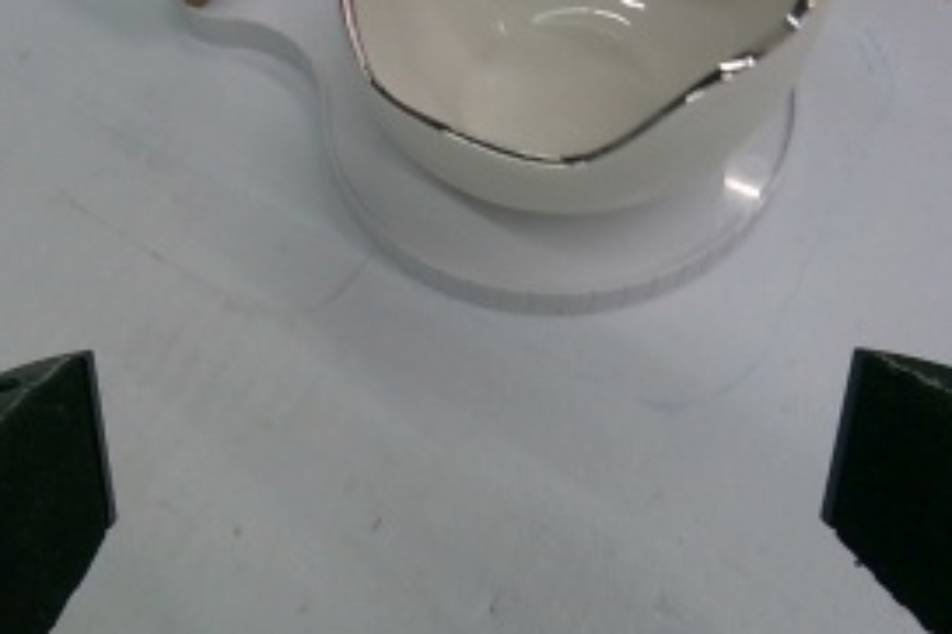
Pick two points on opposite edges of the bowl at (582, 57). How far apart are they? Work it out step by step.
Physical size ≈ 11.2 cm
Edge pixels: (362, 71), (796, 71)
Apparent size = 796 − 362 = 434 px
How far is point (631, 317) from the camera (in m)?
0.254
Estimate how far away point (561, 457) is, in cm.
23.9
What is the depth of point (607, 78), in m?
0.268
